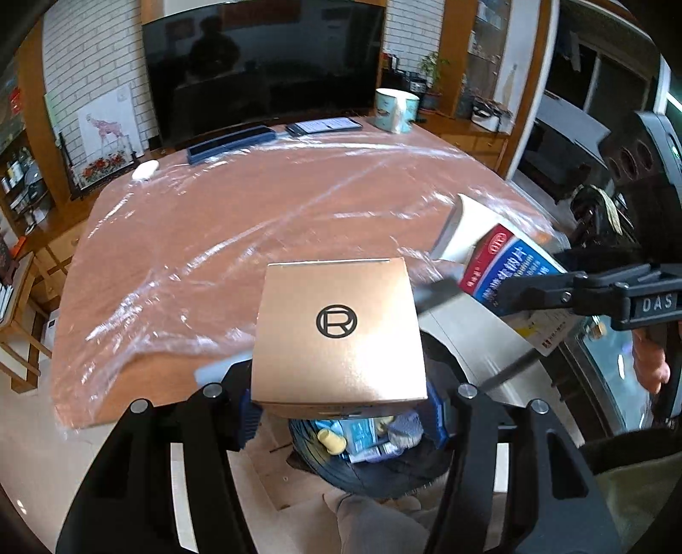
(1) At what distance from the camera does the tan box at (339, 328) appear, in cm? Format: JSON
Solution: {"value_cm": 8.7}
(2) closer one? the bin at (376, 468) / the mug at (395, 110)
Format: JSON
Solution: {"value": "bin"}
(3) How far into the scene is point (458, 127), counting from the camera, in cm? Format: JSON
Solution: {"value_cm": 160.8}
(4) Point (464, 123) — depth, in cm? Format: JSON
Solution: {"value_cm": 172.0}
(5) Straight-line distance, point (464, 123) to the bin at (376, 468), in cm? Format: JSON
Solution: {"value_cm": 233.8}
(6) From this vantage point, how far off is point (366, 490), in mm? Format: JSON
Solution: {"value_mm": 227}
